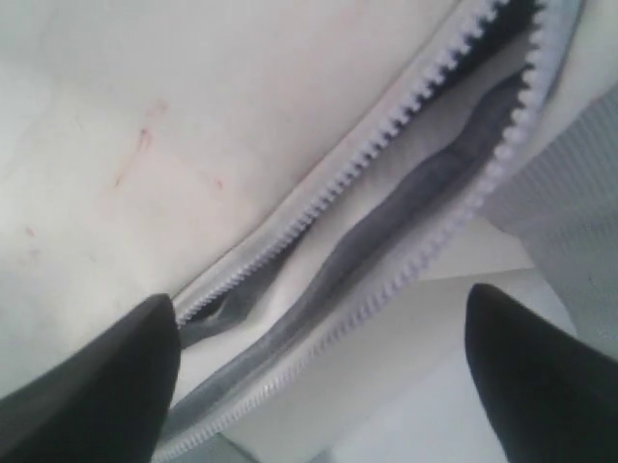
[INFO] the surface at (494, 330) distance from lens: 4.0 inches
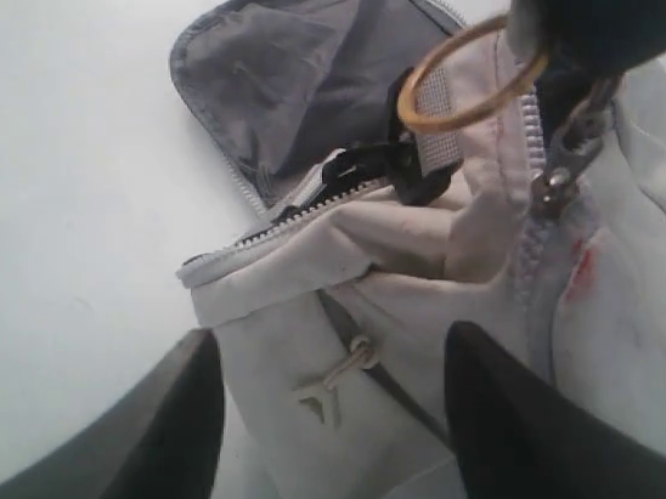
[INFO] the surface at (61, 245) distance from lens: 13.9 inches
